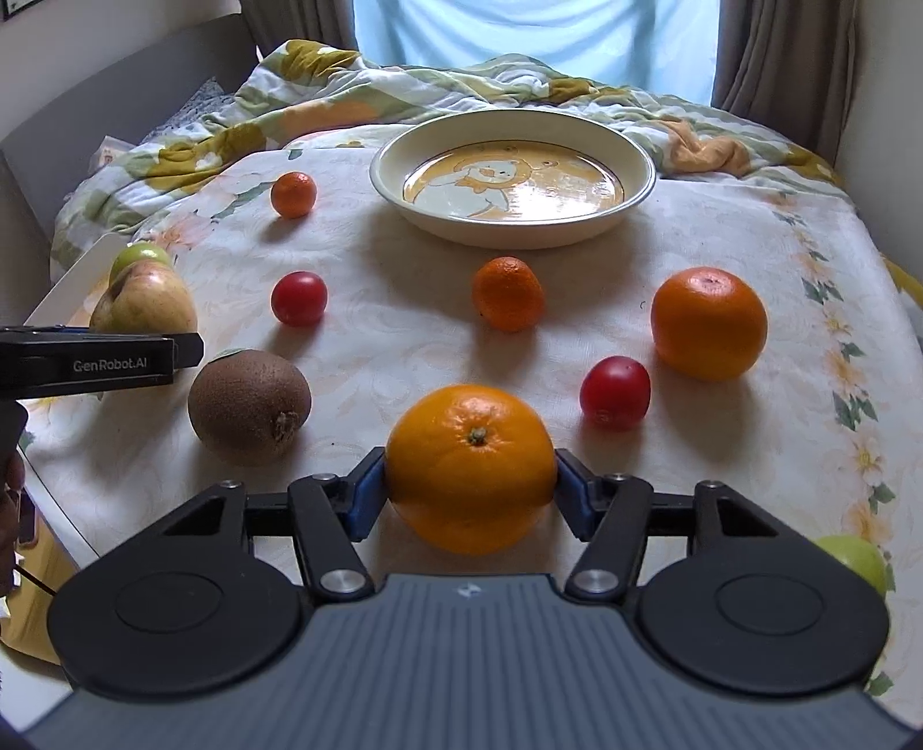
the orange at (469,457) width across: 5.0 cm
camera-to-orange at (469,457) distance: 11.1 cm
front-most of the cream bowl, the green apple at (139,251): The green apple
